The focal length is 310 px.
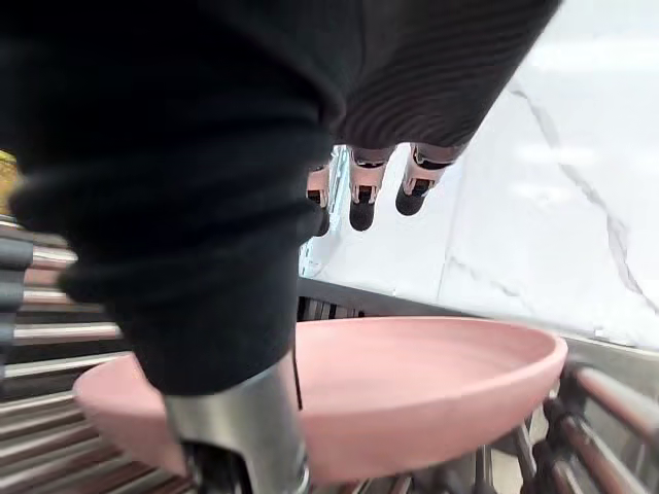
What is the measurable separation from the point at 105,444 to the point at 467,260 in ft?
1.214

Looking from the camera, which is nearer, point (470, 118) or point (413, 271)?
point (470, 118)

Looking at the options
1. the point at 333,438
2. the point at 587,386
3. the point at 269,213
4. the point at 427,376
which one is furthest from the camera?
the point at 427,376

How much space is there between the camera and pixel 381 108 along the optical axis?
8.8cm

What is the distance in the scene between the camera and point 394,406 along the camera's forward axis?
0.071m

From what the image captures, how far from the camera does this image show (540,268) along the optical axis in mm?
340

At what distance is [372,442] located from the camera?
0.073 metres

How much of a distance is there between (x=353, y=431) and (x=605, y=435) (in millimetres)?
137

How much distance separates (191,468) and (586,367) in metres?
0.148

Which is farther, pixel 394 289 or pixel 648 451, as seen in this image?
pixel 394 289

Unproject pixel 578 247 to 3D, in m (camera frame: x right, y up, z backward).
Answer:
(0.272, 0.013, -0.329)

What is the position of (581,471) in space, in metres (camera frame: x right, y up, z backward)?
(0.110, -0.090, -0.129)

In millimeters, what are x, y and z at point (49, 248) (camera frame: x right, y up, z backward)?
(-136, 5, -154)

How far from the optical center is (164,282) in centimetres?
4.9

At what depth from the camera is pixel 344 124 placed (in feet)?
0.317

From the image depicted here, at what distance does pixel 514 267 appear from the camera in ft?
1.152

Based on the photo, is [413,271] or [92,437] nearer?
[92,437]

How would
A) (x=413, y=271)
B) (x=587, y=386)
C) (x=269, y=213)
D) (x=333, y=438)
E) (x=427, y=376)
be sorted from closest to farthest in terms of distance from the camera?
1. (x=269, y=213)
2. (x=333, y=438)
3. (x=587, y=386)
4. (x=427, y=376)
5. (x=413, y=271)

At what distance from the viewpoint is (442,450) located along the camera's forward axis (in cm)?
7.9

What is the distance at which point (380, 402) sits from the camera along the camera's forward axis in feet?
0.234

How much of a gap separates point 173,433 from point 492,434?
8.2 centimetres

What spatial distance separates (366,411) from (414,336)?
6.47 inches

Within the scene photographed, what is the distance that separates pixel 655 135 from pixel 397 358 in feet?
1.217
